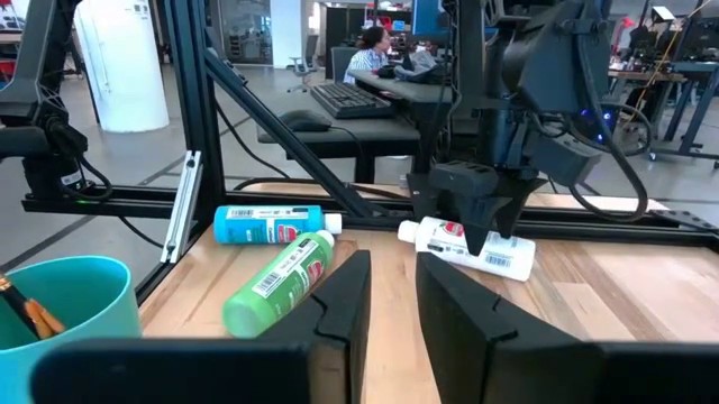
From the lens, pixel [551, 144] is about 33.0 cm away.
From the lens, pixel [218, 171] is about 51.2 cm away.
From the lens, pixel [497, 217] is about 41.3 cm away.
